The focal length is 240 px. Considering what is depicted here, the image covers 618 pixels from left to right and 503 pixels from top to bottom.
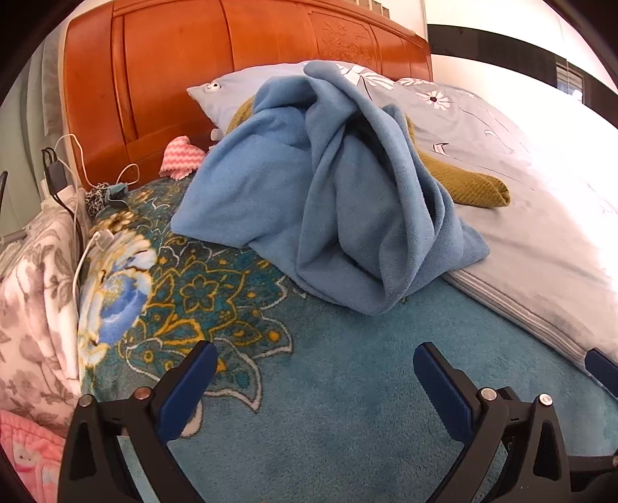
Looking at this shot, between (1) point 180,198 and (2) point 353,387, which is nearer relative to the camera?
(2) point 353,387

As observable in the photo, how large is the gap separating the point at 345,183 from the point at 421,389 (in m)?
0.13

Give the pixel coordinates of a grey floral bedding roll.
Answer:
(35,290)

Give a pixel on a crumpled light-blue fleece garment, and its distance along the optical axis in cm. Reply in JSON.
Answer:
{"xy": [328, 201], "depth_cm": 15.3}

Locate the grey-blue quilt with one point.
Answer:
(541,239)

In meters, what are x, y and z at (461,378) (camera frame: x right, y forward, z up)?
(0.057, 0.071, -0.040)

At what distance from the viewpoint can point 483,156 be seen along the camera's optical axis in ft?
1.31

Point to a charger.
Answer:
(58, 177)

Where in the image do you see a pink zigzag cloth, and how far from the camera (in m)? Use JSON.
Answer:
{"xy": [182, 156], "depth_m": 0.369}

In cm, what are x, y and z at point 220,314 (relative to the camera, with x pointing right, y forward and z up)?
(-6.3, 15.2, -2.9)

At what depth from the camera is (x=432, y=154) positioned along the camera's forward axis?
386mm

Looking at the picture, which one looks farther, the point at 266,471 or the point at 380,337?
the point at 380,337

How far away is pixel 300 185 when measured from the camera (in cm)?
18.1

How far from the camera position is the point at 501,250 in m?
0.16

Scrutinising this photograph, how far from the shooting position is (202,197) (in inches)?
6.85

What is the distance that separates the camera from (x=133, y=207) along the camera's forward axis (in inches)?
11.69

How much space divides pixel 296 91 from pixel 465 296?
7.90 inches

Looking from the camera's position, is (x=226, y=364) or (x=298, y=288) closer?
(x=226, y=364)

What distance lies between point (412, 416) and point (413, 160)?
0.14m

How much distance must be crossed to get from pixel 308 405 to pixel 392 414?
4.3cm

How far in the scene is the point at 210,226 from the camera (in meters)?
0.19

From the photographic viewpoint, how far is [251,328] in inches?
5.68

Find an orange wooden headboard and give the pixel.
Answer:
[222, 45]
